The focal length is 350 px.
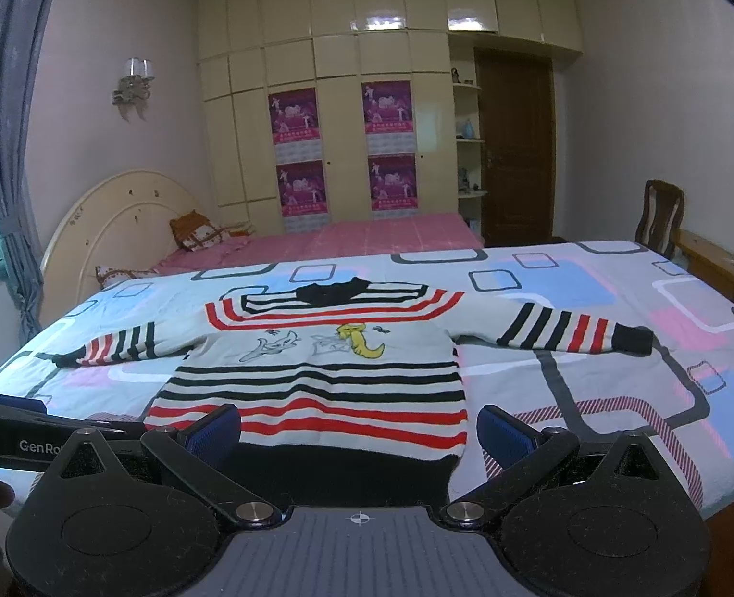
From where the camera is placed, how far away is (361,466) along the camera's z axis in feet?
1.090

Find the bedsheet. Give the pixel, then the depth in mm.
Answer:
(576, 373), 434 mm

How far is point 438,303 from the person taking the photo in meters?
0.663

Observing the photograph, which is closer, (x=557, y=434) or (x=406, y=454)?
(x=557, y=434)

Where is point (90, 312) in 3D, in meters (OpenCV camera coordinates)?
(-0.749, 0.026, 0.764)

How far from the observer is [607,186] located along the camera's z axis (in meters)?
2.427

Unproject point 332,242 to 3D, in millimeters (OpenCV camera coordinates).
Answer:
(-192, -314, 1988)

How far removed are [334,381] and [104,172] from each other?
6.094 feet

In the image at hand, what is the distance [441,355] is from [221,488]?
470 mm

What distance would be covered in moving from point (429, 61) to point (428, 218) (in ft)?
4.569

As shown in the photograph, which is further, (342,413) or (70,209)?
(70,209)

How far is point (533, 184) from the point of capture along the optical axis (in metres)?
3.240

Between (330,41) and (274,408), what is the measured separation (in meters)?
2.912

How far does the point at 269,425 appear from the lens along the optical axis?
1.287 ft

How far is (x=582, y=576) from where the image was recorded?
33 millimetres

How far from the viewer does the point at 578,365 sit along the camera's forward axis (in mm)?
449

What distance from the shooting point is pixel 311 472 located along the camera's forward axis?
1.079 feet

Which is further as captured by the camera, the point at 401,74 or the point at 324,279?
the point at 401,74
